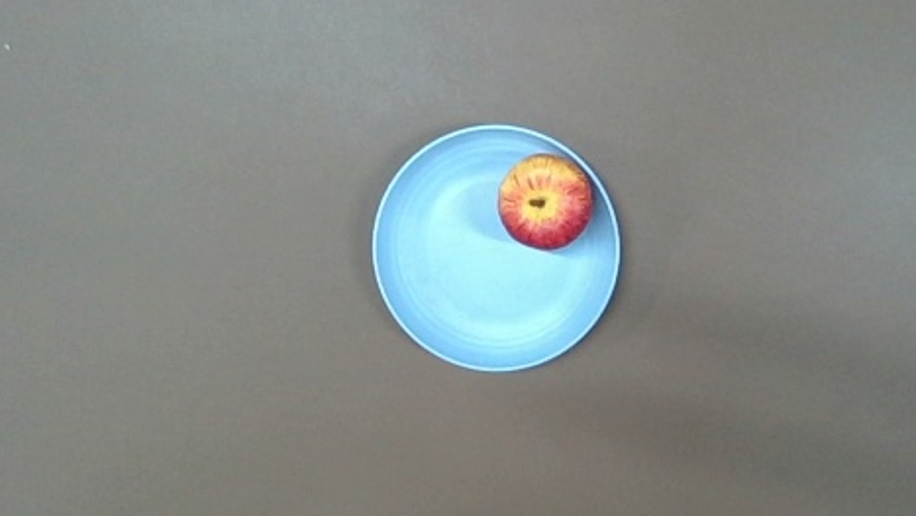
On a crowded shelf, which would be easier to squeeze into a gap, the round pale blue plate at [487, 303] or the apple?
the apple
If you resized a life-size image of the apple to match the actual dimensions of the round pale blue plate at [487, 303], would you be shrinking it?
no
